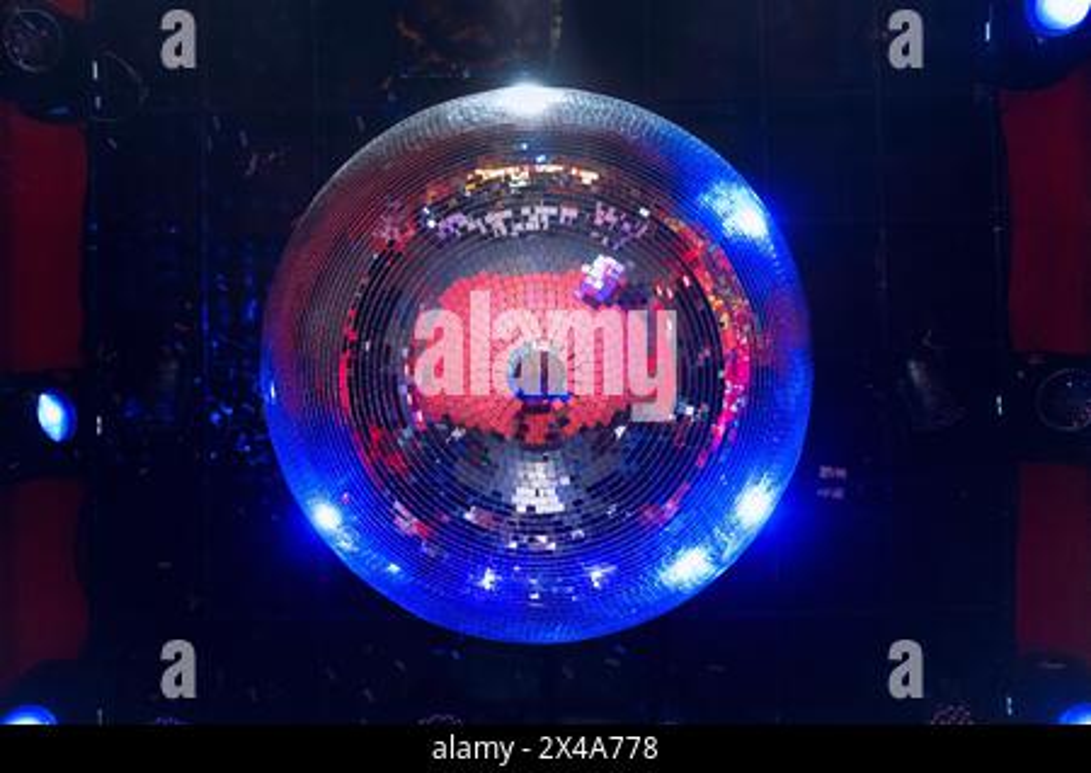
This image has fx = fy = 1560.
Question: Determine the distance from the disco ball at (539,367) to point (449,502). Answer in metres. Round it.
Answer: 0.3m

Question: Work out how far point (490,299) is from the camera's viewpoint. Answer in metres. Round it.
Answer: 2.8m

Question: Estimate how far from the lens point (631,497) is. Answer in metres. Round it.
Answer: 2.8m

Question: For this image, determine the depth of the disco ball at (539,367). Answer in metres. Round it.
Answer: 2.7m

Question: Give me the range from the camera to point (425,371). Answer in metres. Round it.
Answer: 2.8m

Question: Work out how far point (425,371) is from point (631,497). Answer in metres. Round it.
Answer: 0.4m

